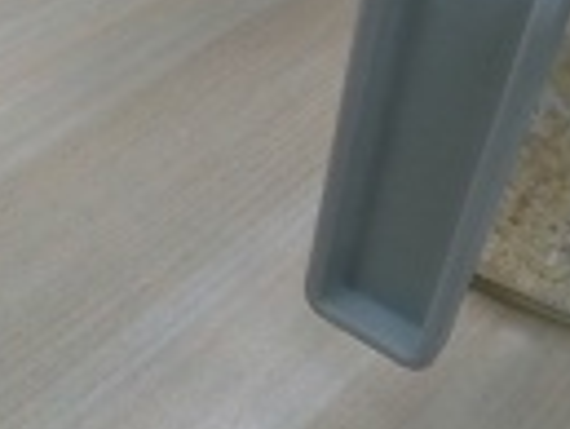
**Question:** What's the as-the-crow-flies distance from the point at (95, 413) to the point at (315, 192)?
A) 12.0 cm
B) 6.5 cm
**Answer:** B

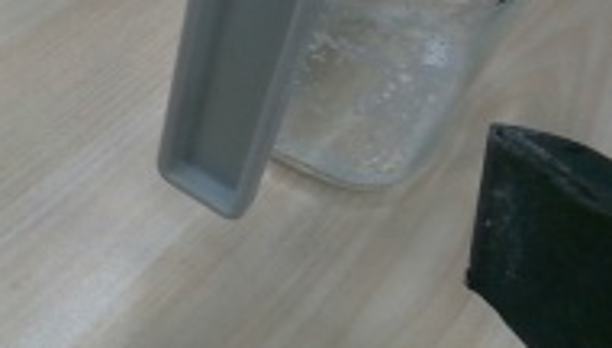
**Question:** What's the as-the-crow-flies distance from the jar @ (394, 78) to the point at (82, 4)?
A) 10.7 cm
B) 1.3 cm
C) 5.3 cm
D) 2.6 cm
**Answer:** A

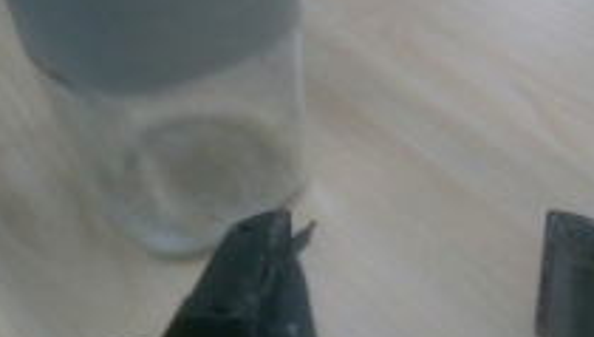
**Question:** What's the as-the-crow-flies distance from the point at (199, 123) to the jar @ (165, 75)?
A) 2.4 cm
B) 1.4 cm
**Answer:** A

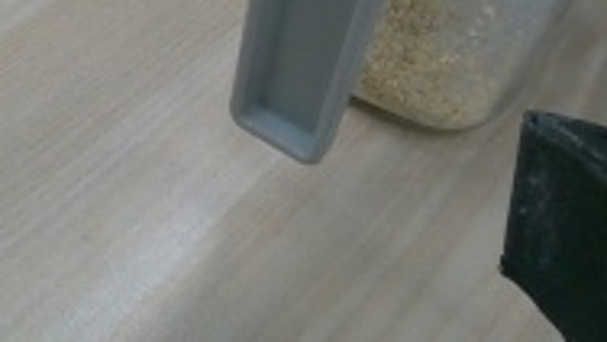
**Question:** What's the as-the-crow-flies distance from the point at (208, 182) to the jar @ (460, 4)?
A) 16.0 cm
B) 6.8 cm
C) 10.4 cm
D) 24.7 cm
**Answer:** B

